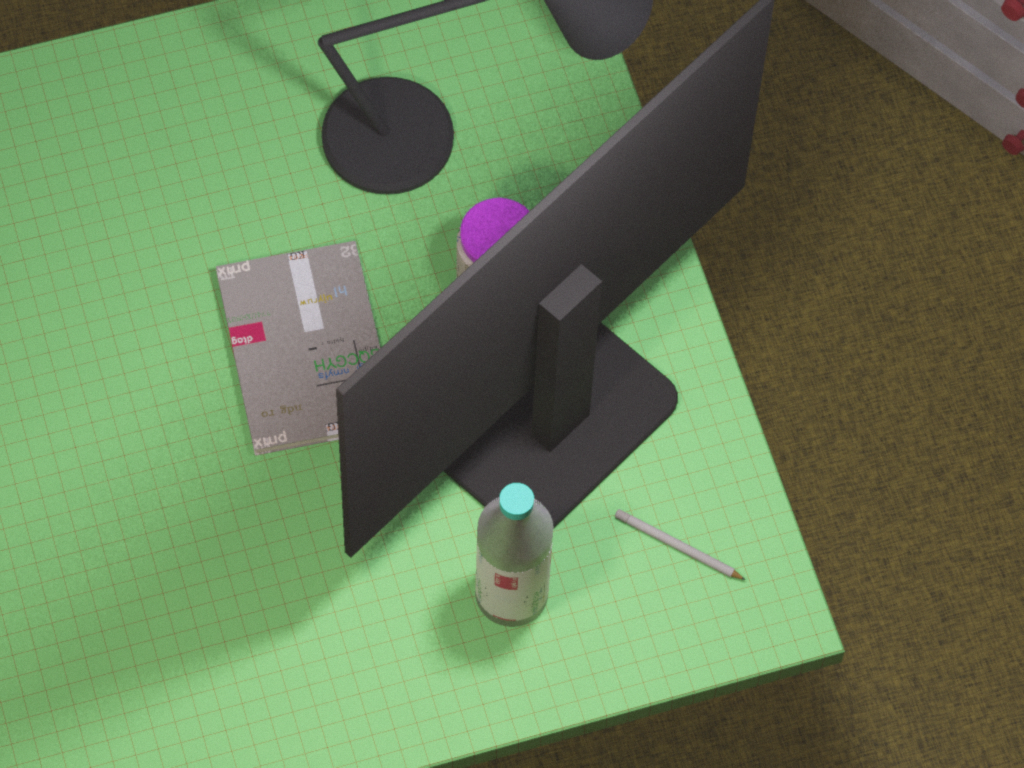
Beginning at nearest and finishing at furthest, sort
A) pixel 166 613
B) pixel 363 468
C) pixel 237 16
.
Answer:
1. pixel 363 468
2. pixel 166 613
3. pixel 237 16

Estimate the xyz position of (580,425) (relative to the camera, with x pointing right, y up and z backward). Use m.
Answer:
(0.066, -0.040, -3.345)

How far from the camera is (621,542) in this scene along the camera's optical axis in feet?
10.832

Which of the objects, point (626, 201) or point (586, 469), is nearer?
point (626, 201)

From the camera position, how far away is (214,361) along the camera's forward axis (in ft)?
11.084

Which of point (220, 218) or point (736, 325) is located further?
point (736, 325)

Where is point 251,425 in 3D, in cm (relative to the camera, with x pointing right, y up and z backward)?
(-24.8, -4.0, -333.4)

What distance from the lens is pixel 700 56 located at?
302.1 centimetres

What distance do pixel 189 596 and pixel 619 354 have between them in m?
0.478

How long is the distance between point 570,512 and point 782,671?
251mm

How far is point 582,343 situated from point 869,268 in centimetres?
111.5

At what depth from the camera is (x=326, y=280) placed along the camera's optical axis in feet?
11.174

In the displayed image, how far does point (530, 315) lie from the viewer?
122.27 inches

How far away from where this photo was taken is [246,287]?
3.400 m

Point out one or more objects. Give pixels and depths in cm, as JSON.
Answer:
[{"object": "pen", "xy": [677, 544], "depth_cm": 329.2}, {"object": "monitor", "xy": [540, 308], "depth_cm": 310.3}]

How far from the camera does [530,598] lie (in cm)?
321.0

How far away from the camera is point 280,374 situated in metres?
3.359

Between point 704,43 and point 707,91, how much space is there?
1.307m
